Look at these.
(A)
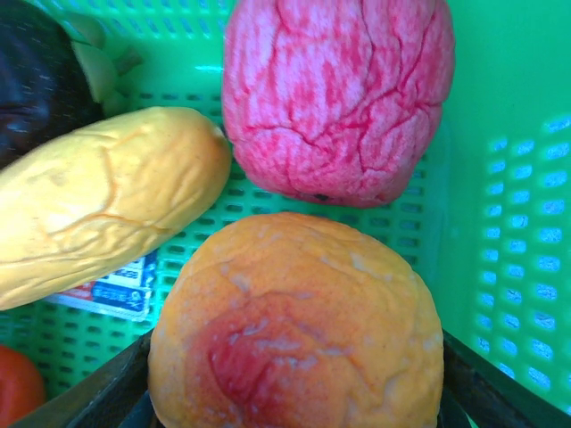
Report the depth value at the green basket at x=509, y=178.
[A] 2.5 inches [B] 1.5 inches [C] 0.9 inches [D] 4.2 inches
[D]
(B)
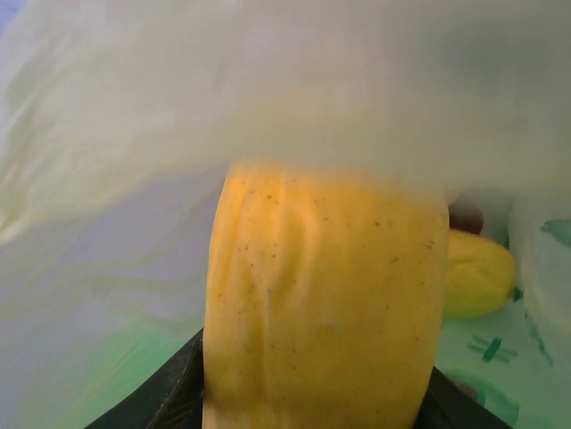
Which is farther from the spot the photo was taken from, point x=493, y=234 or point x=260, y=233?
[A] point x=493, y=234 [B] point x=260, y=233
[A]
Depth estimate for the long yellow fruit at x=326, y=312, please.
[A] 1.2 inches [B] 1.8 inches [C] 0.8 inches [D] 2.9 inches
[D]
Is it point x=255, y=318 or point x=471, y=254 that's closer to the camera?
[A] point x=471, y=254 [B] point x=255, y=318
[B]
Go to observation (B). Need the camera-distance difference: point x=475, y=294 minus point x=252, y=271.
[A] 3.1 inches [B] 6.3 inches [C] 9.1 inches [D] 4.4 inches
[A]
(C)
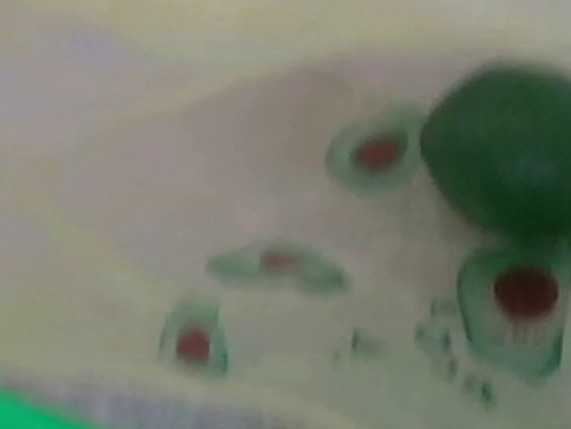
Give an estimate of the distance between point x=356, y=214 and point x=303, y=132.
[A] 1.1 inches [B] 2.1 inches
[B]
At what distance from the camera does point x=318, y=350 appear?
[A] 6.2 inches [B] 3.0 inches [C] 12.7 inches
[C]
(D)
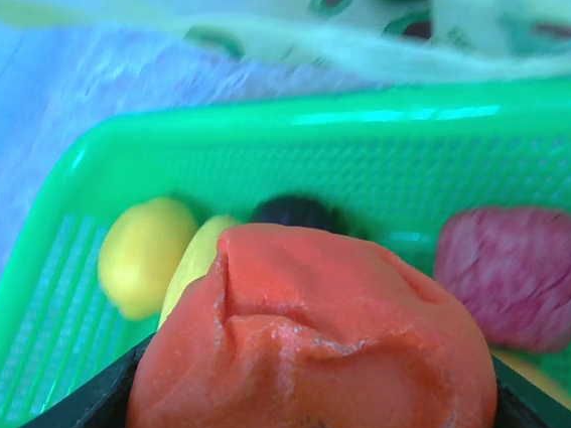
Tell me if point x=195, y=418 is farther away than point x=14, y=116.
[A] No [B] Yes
[A]
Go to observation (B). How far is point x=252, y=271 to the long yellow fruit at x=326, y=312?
0.7 inches
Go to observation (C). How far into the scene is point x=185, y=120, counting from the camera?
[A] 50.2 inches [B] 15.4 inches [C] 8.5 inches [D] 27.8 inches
[B]
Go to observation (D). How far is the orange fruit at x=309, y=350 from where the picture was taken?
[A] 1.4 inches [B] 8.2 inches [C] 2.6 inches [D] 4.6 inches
[C]
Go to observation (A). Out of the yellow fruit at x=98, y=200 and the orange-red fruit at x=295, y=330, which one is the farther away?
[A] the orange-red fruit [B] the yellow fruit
[B]
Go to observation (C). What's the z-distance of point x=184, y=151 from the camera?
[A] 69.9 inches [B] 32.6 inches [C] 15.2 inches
[C]
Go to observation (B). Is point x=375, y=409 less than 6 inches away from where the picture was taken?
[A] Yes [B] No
[A]
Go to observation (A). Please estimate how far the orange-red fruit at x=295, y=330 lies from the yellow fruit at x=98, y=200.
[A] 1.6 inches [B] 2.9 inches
[B]
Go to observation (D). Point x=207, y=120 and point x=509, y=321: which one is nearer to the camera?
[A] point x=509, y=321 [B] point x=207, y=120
[A]
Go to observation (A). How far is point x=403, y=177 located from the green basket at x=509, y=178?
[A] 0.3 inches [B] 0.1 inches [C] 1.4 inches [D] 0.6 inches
[C]
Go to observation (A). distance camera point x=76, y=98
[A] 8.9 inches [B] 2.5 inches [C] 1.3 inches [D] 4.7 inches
[D]
